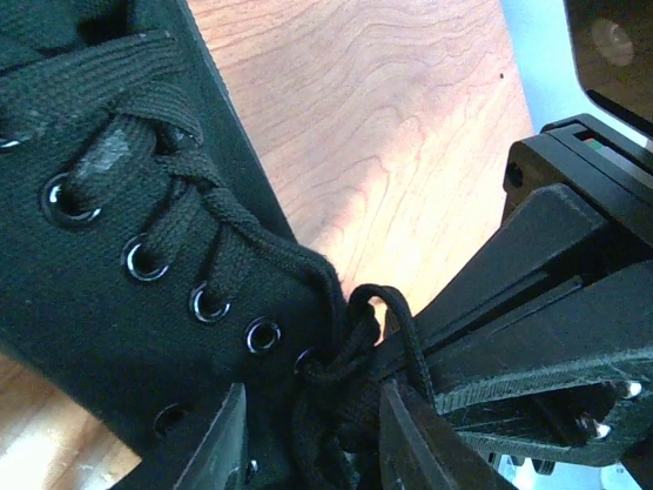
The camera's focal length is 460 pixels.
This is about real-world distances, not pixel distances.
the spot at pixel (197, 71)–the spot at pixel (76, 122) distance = 4.0 centimeters
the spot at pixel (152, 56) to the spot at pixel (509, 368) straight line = 9.6 centimeters
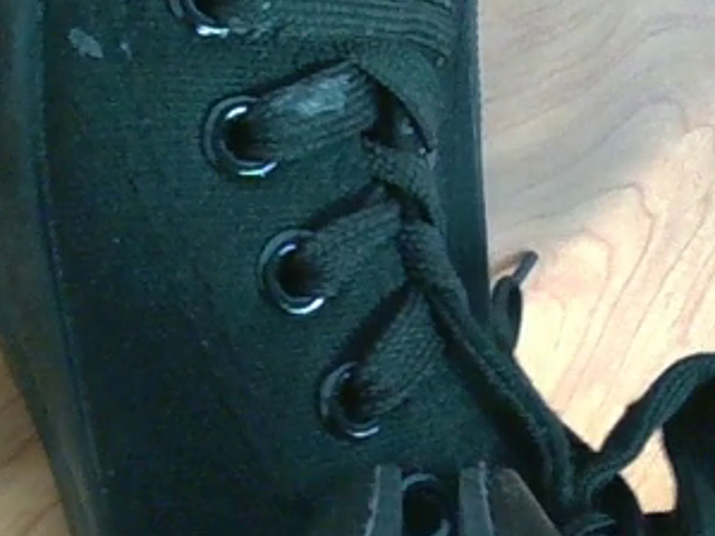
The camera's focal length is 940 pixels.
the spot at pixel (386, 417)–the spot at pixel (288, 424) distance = 1.3 centimeters
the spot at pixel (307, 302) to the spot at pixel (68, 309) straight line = 2.6 centimeters
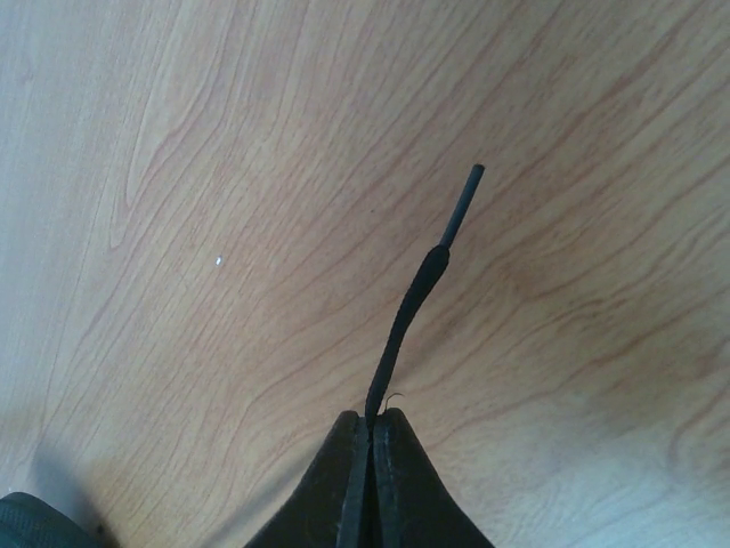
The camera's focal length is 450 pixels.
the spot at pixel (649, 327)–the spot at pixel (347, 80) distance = 10.2 centimeters
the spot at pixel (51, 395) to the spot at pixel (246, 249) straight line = 20.8 centimeters
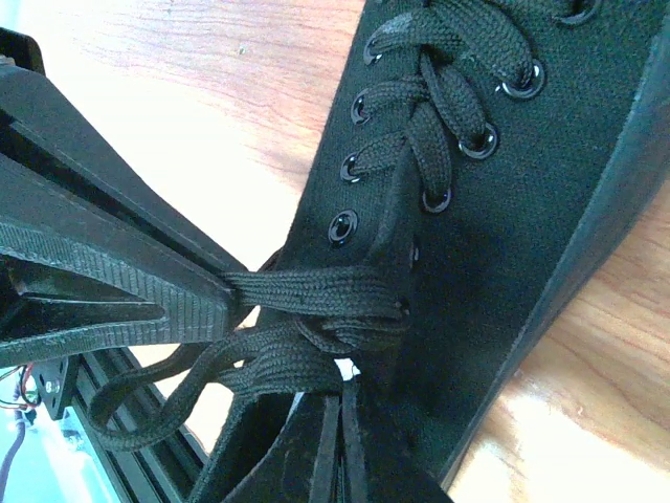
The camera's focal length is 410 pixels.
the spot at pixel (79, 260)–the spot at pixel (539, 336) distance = 11.1 centimeters
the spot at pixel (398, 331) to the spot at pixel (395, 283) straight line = 1.0 centimeters
